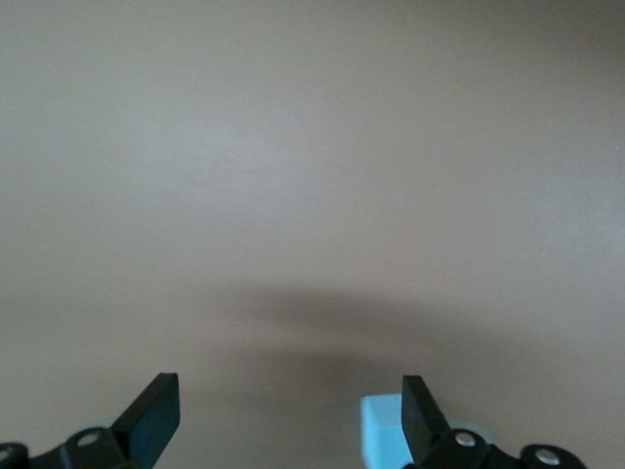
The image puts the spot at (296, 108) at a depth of 336 mm.
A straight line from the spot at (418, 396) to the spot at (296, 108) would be 272 mm long.
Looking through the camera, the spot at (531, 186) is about 338 mm away.
